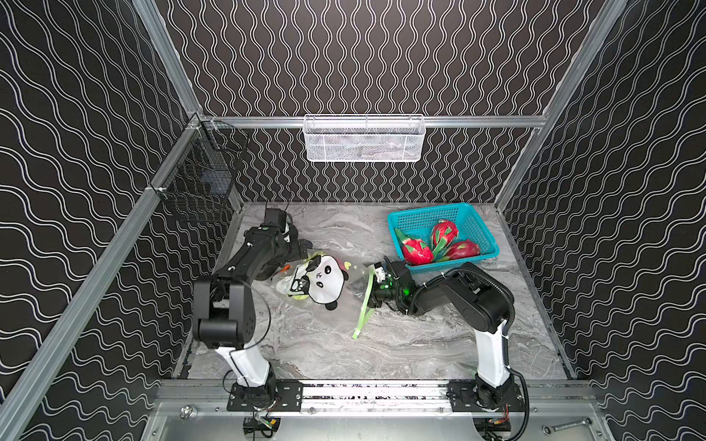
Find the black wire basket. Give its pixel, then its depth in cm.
(203, 175), 92.7 cm
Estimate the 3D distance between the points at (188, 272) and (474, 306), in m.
0.880
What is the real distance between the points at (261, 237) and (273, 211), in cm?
13.1
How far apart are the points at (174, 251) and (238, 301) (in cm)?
50.5
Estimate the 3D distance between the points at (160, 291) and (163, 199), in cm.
26.0
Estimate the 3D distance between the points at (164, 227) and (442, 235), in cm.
90.9
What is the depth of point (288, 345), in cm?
85.1
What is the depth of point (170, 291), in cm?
82.1
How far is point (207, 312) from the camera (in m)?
0.484
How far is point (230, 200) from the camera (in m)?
1.220
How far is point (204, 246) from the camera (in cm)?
102.0
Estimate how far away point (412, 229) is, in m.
1.118
